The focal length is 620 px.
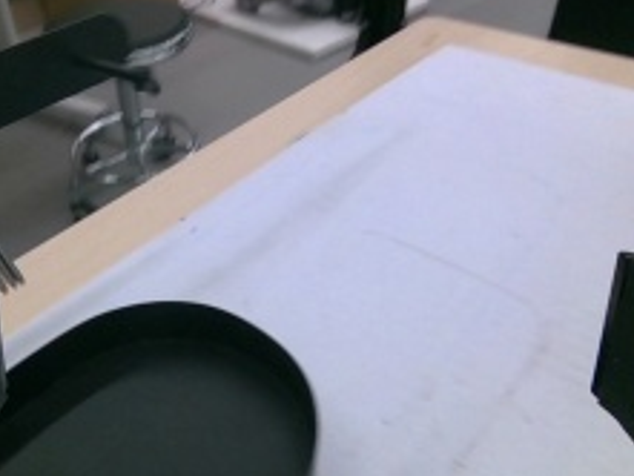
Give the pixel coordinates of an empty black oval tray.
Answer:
(296, 468)

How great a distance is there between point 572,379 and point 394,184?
0.634ft

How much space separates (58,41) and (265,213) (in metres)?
0.248

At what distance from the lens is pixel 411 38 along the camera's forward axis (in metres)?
0.761

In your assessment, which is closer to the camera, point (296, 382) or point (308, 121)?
point (296, 382)

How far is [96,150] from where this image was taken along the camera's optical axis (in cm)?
162.3

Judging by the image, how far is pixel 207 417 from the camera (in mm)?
313

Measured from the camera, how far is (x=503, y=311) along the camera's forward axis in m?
0.384

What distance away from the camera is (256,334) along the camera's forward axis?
32.5 centimetres

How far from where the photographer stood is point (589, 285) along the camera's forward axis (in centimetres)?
40.7

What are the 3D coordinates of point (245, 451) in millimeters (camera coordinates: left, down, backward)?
(35, 104, -299)

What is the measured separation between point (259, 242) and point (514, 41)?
468 mm

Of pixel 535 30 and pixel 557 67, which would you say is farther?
pixel 535 30

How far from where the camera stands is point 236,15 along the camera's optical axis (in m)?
2.461

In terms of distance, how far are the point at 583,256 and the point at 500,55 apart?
0.317 m

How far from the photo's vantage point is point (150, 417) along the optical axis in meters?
0.311

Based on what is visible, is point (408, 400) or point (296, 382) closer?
point (296, 382)

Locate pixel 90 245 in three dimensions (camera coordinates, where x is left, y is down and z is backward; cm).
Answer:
(16.9, 0.5, -44.7)
